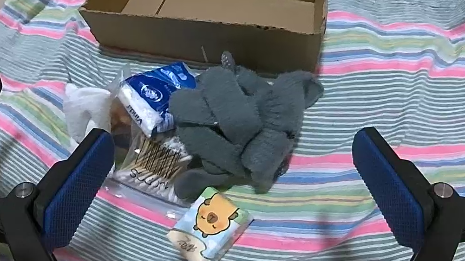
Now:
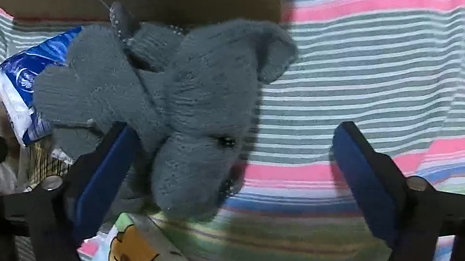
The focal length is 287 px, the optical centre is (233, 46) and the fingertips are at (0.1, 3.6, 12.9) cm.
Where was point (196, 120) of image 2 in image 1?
[280, 121]
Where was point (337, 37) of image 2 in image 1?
[346, 84]
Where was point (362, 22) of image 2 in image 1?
[361, 76]
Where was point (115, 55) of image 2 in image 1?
[234, 85]
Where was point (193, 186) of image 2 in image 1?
[273, 158]
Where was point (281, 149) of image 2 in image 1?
[312, 146]
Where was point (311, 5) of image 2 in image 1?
[332, 64]
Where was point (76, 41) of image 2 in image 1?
[207, 74]
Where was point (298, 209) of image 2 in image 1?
[324, 178]
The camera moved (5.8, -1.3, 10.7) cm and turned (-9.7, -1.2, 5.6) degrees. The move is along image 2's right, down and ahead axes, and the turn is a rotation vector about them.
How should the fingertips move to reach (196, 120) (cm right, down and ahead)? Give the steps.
In image 1: (280, 121)
Lens distortion: small
With the camera's turn undone = (280, 121) rotated by (9.7, 1.2, -5.6) degrees = (289, 66)
Disparity in x = 289 − 196 = 93 px
Pixels from centre = 289 − 233 = 56 px
Depth = (focal length × move right − pixels from centre × move ahead) ÷ disparity = (287 × 5.8 − 56 × 10.7) ÷ 93 = (1664.6 − 599.2) ÷ 93 = 1065.4 ÷ 93 = 11.5 cm
Right of the camera = (x − centre x) × depth ÷ focal length = (196 − 233) × 11.5 ÷ 287 = -1.5 cm
Down from the camera = (y − centre y) × depth ÷ focal length = (120 − 46) × 11.5 ÷ 287 = 3.0 cm
From the fingertips = (right, down, depth) − fingertips = (-1.5, 3.0, 11.5) − (0.1, 3.6, 12.9) = (-1.6, -0.6, -1.4) cm
Between the fingers? yes
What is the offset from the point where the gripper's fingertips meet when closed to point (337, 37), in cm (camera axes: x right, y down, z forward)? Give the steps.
In image 1: (346, 84)
Lens distortion: too large to triangulate
Depth ≈ 15.5 cm
Right of the camera ≈ 5.9 cm
Down from the camera ≈ -0.5 cm
From the fingertips = (right, down, depth) − fingertips = (5.9, -0.5, 15.5) − (0.1, 3.6, 12.9) = (5.8, -4.1, 2.6) cm
Between the fingers? no
